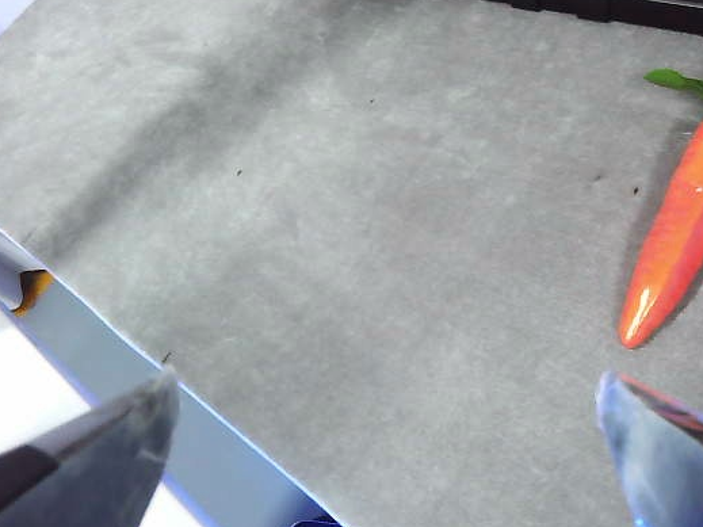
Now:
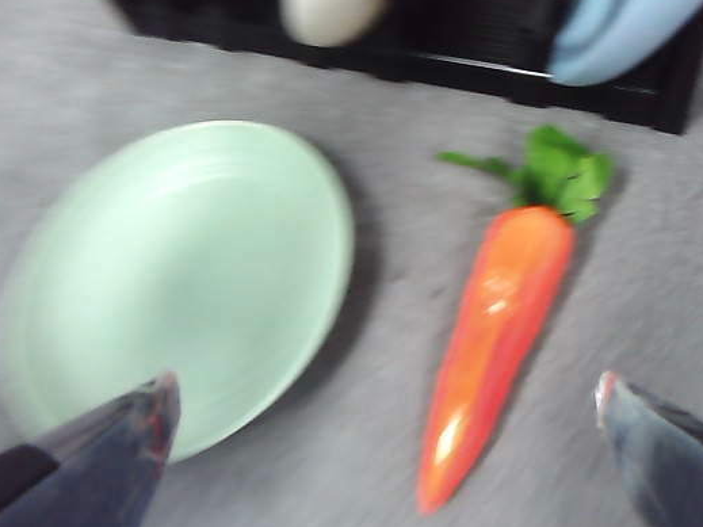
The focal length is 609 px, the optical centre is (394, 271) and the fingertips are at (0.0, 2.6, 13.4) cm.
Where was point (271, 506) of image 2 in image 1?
[485, 340]
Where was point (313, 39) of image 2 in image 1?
out of view
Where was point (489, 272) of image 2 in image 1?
[695, 165]
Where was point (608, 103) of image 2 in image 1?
out of view
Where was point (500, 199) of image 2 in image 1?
[697, 118]
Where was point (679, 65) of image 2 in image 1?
out of view
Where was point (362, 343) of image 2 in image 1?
[564, 227]
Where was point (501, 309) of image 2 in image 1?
out of view
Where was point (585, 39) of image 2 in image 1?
out of view
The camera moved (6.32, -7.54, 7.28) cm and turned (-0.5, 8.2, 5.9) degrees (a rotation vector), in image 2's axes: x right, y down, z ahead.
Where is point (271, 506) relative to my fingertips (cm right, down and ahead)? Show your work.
In image 1: (485, 340)
Lens distortion: small
Without the rotation = (485, 340) rotated by (0.5, -8.2, -5.9) degrees = (404, 329)
Disparity in y = 329 - 506 = -177 px
Pixels from centre = 329 - 271 = 58 px
Depth = (focal length * move down - pixels from centre * move ahead) / disparity = (609 * (-7.54) - 58 * 7.28) / (-177) = (-4591.86 - 422.24) / (-177) = -5014.1 / (-177) = 28.3 cm
Right of the camera = (x - centre x) * depth / focal length = (271 - 394) * 28.3 / 609 = -5.7 cm
Down from the camera = (y - centre y) * depth / focal length = (506 - 271) * 28.3 / 609 = 10.9 cm
From the fingertips = (right, down, depth) - fingertips = (-5.7, 10.9, 28.3) - (0.0, 2.6, 13.4) = (-5.7, 8.3, 14.9) cm
Would closing now pinch that exact spot? no
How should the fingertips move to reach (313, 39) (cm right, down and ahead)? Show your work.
In image 1: out of view, so can't triangulate
Depth: about 34.2 cm
Right of the camera = (x - centre x) * depth / focal length = (313 - 394) * 34.2 / 609 = -4.5 cm
Down from the camera = (y - centre y) * depth / focal length = (39 - 271) * 34.2 / 609 = -13.0 cm
From the fingertips = (right, down, depth) - fingertips = (-4.5, -13.0, 34.2) - (0.0, 2.6, 13.4) = (-4.5, -15.6, 20.8) cm
Would closing now pinch that exact spot? no
